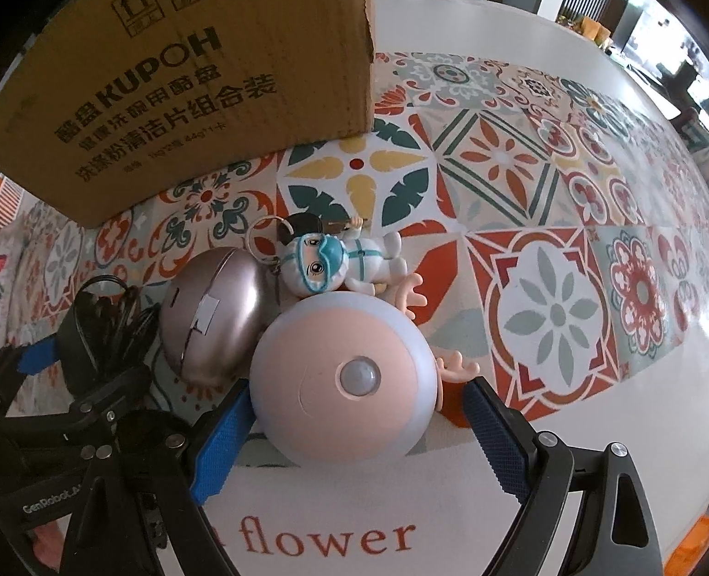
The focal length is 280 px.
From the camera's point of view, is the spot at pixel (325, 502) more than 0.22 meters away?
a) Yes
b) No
b
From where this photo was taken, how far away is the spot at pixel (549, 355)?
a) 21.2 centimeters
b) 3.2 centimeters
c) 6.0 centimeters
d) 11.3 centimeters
d
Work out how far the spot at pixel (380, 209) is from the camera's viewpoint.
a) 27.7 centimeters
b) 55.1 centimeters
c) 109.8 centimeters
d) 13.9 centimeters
d
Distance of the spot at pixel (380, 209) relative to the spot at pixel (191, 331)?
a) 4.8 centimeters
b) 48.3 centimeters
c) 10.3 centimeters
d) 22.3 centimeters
c
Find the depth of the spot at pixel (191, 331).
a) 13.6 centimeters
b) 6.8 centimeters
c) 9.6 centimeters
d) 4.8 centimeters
c
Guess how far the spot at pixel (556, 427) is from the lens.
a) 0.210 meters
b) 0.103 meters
b
